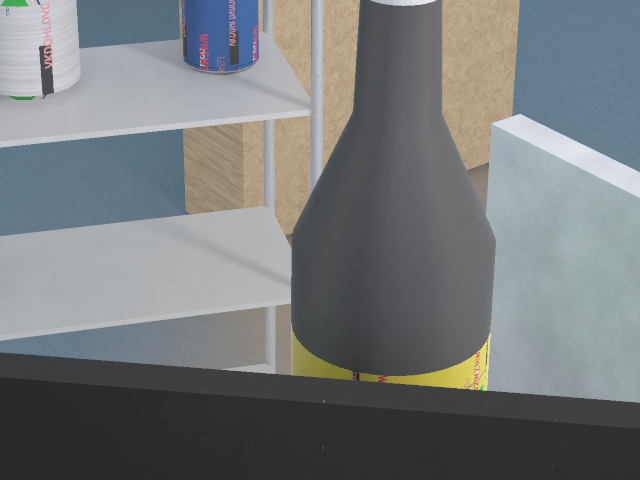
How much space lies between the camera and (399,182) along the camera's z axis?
62.6 cm

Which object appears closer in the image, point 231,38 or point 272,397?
point 272,397

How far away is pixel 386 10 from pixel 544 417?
0.170m

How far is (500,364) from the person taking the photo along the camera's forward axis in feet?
3.178

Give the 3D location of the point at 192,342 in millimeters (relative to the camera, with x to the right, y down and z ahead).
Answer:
(-180, 145, 2517)

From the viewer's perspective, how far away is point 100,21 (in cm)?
357.0

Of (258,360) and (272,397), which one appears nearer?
(272,397)

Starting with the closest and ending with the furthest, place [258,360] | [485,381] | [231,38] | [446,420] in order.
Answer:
1. [446,420]
2. [485,381]
3. [231,38]
4. [258,360]

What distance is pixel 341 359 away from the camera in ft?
2.131

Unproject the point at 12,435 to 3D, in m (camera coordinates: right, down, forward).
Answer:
(-0.091, 0.058, 0.527)

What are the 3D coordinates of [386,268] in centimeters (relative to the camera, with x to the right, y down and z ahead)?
(2.3, 1.0, 62.9)

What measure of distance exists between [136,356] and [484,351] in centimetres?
184.7

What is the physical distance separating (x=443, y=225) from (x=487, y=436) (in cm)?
14.1

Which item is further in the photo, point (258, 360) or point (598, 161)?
point (258, 360)

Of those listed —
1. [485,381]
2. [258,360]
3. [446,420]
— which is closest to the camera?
[446,420]

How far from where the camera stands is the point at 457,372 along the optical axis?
0.656m

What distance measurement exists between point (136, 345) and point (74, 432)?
1996 mm

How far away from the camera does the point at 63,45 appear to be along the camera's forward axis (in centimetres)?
147.8

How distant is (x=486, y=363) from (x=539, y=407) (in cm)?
16.9

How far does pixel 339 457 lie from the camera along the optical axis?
0.515 meters

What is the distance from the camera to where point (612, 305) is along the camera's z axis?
2.893 feet

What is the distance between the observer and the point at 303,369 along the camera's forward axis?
2.193 ft

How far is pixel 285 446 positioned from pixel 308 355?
0.147m
